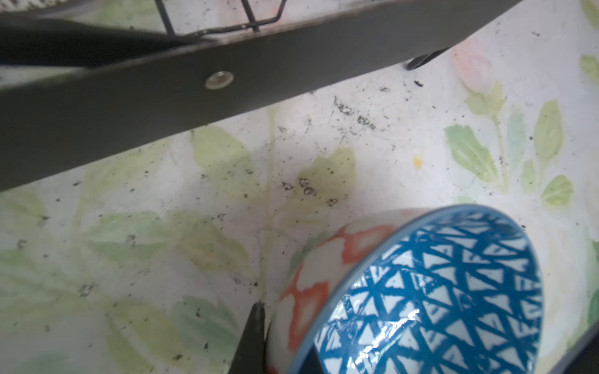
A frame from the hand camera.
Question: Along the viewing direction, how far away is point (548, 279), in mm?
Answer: 198 millimeters.

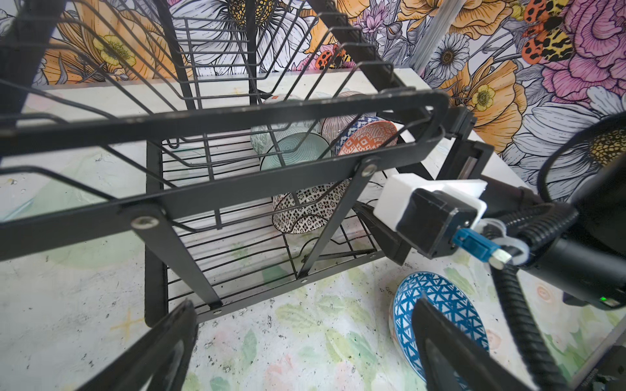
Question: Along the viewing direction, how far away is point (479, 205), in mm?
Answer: 136 millimeters.

